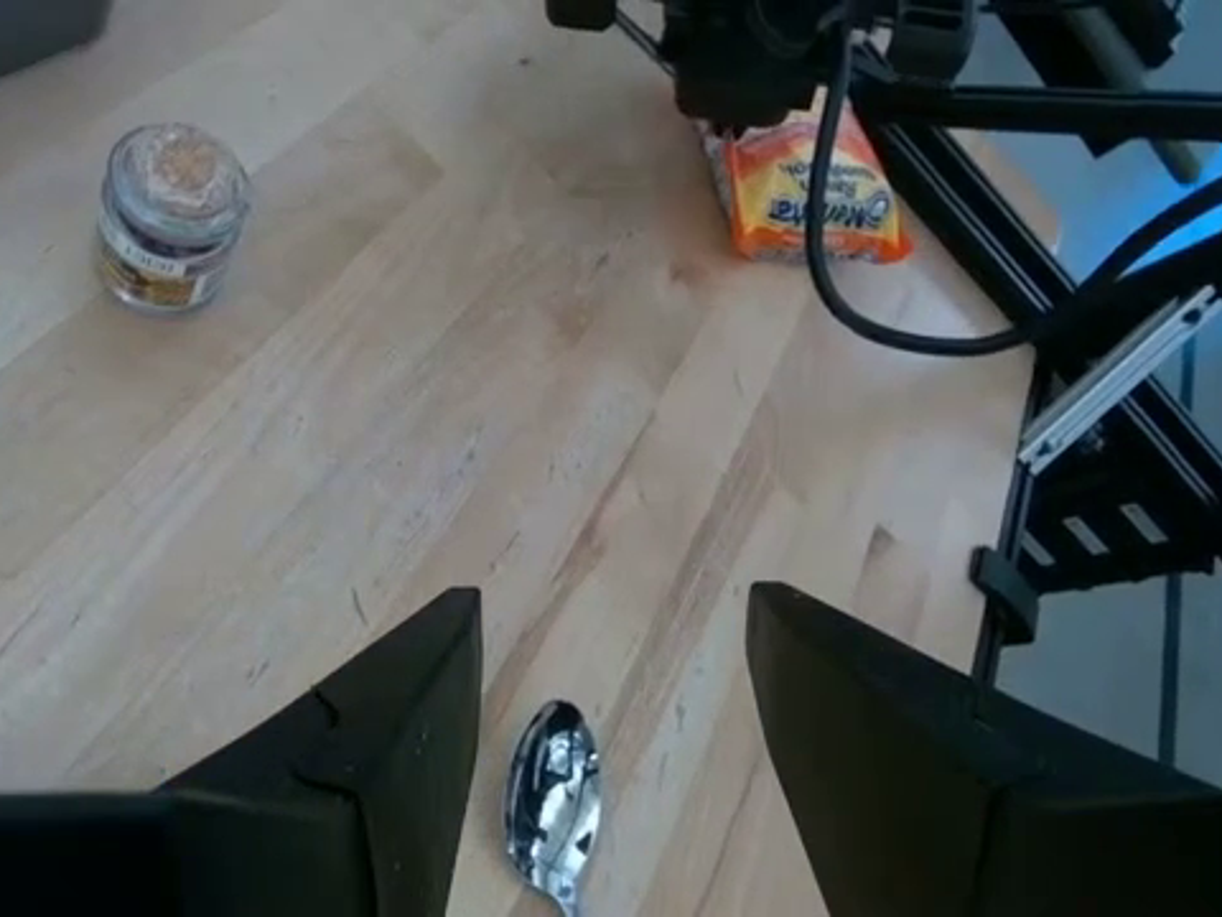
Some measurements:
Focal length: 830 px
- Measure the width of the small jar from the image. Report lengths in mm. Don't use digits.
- Forty millimetres.
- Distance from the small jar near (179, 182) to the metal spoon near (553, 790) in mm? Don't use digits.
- Two hundred nineteen millimetres.
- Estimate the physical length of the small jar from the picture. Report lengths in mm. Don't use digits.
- Fifty-nine millimetres.
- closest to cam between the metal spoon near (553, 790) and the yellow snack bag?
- The metal spoon.
